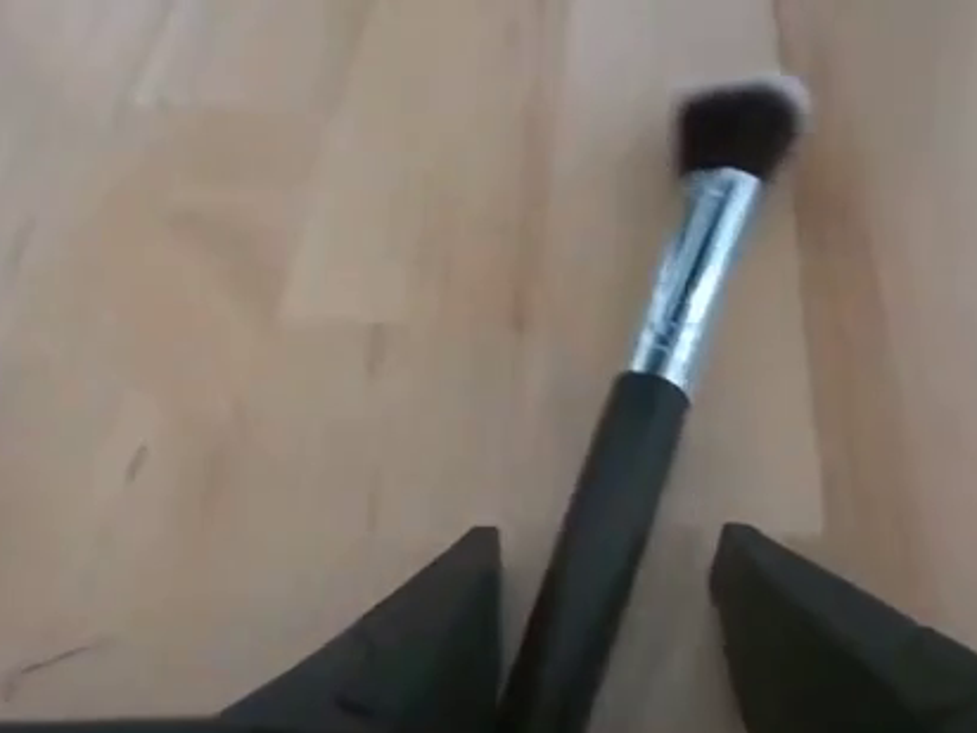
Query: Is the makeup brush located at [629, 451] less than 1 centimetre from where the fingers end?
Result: nope
